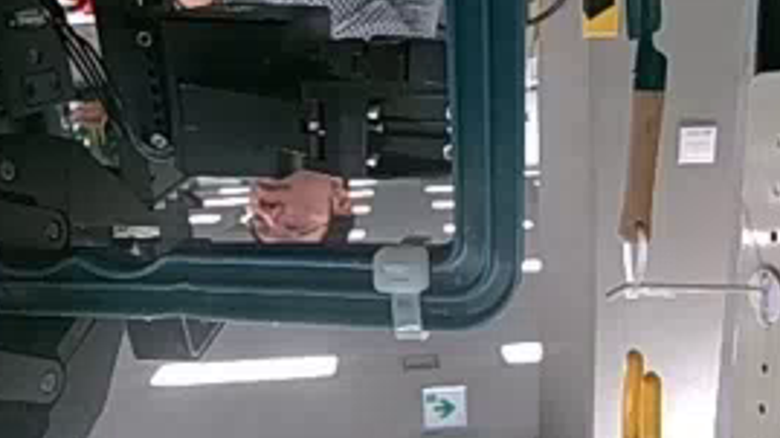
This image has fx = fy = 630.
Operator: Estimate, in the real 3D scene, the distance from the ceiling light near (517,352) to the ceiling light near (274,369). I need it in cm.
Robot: 143.6
